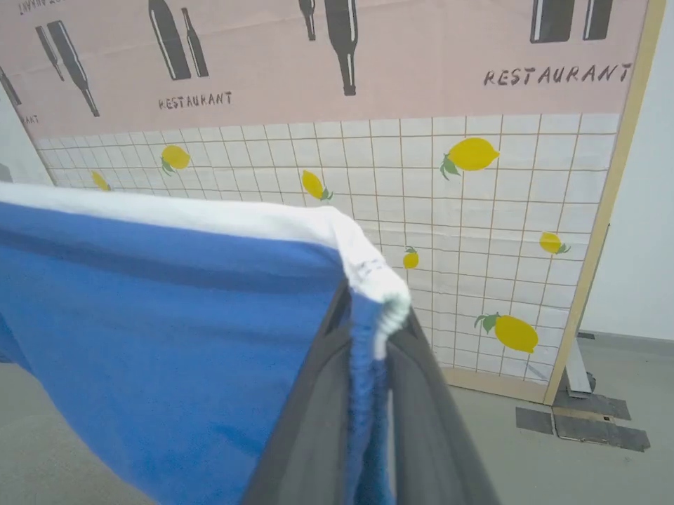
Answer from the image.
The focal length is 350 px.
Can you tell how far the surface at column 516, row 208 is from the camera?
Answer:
The surface at column 516, row 208 has a depth from the camera of 0.528 m.
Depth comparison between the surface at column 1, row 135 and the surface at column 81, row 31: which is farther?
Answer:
Of the surface at column 1, row 135 and the surface at column 81, row 31, the one farther from the camera is the surface at column 1, row 135.
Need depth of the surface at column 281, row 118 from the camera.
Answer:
The depth of the surface at column 281, row 118 is 0.606 m.
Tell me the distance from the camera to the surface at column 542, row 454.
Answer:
Measured from the camera, the surface at column 542, row 454 is 0.651 m away.
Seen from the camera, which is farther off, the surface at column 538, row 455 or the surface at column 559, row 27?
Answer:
Ranking the surface at column 538, row 455 and the surface at column 559, row 27 by depth, the farther comes out as the surface at column 538, row 455.
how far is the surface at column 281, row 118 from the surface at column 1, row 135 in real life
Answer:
Measured point to point, the surface at column 1, row 135 and the surface at column 281, row 118 are 0.870 m apart.
